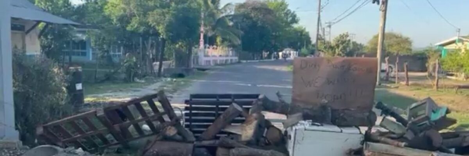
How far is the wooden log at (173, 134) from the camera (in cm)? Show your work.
Edges: (163, 137), (182, 137)
True size ≈ 24.8 cm
Size in the image = 182 - 163 = 19 px
Focal length ≈ 500 px
Depth = focal length * true size / size in the image = 500 * 24.8 / 19 = 652.6 cm
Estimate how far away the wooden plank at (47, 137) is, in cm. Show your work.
Edges: (37, 126), (63, 146)
True size ≈ 45.0 cm
Size in the image = sqrt((63 - 37)^2 + (146 - 126)^2) = 33 px
Depth = focal length * true size / size in the image = 500 * 45.0 / 33 = 681.8 cm
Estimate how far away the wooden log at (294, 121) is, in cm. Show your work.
Edges: (282, 123), (302, 115)
True size ≈ 27.7 cm
Size in the image = sqrt((302 - 282)^2 + (123 - 115)^2) = 22 px
Depth = focal length * true size / size in the image = 500 * 27.7 / 22 = 629.5 cm
